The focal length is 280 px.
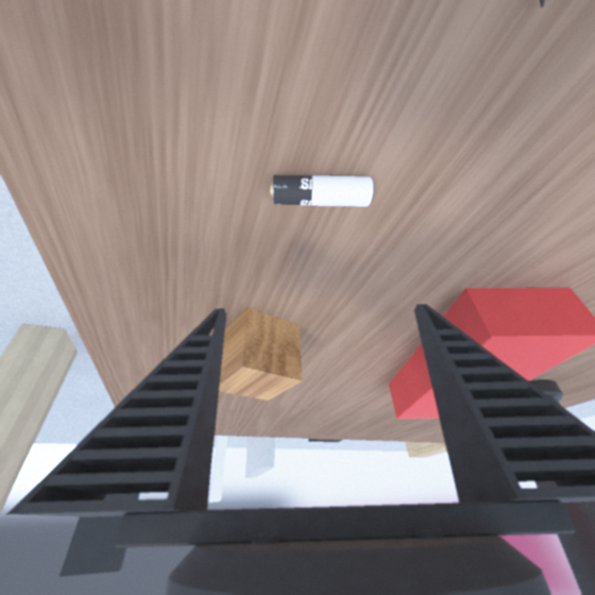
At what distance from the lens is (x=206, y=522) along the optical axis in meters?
0.062

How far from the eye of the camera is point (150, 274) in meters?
0.202

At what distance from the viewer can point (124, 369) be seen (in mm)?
322

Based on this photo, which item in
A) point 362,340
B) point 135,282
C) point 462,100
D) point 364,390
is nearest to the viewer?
point 462,100

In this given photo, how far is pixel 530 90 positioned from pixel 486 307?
14.1cm

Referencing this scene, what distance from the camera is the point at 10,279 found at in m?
1.173

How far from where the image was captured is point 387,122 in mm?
130

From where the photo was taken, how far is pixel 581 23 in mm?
106

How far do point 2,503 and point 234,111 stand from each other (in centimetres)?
189.0

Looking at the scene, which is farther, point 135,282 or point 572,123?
point 135,282

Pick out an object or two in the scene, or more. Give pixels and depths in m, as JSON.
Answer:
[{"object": "box", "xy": [506, 330], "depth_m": 0.203}, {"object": "battery", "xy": [321, 190], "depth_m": 0.141}, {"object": "cube", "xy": [260, 356], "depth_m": 0.219}]

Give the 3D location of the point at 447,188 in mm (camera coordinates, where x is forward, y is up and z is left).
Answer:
(157, 60, -83)

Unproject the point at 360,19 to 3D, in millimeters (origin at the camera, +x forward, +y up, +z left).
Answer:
(102, 100, -23)

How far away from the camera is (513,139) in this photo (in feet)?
0.452

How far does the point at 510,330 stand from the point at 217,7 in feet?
0.798

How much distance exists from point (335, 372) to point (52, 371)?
1.681m

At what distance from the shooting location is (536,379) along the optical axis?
40.2 centimetres

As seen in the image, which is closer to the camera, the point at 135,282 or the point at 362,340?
the point at 135,282
